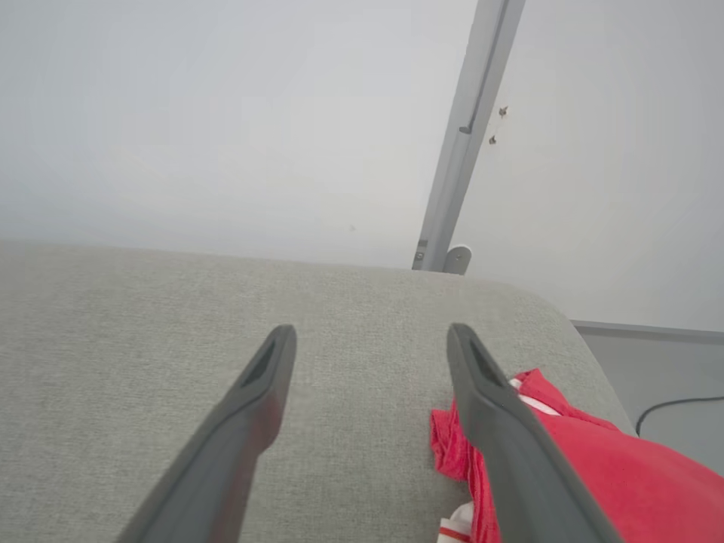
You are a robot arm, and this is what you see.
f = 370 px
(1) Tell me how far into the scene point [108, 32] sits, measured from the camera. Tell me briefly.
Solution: Looking through the camera, point [108, 32] is about 15.2 in away.
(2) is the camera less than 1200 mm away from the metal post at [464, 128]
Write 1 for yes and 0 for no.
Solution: 1
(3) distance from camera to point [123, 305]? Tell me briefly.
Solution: The z-distance from the camera to point [123, 305] is 13.3 in.
